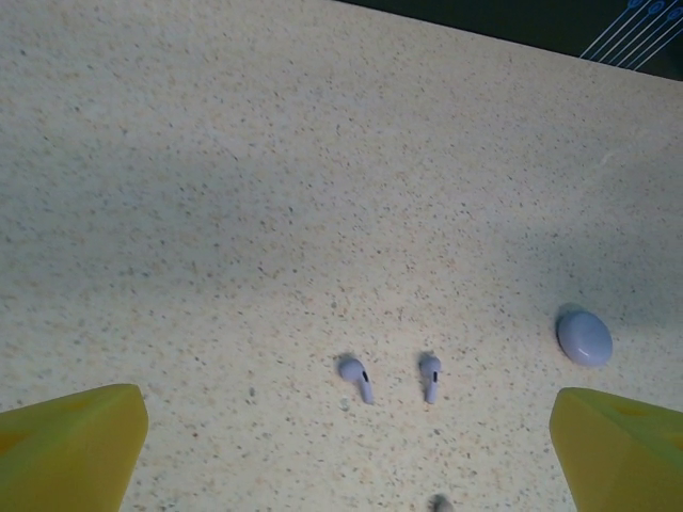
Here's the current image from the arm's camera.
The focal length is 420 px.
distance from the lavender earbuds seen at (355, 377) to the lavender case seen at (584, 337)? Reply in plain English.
The estimated distance from the lavender case seen at (584, 337) to the lavender earbuds seen at (355, 377) is 8.3 inches.
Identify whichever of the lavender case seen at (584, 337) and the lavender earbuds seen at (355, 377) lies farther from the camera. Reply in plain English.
From the camera's viewpoint, the farther of the lavender case seen at (584, 337) and the lavender earbuds seen at (355, 377) is the lavender case.
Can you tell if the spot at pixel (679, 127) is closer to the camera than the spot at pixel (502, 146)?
No.
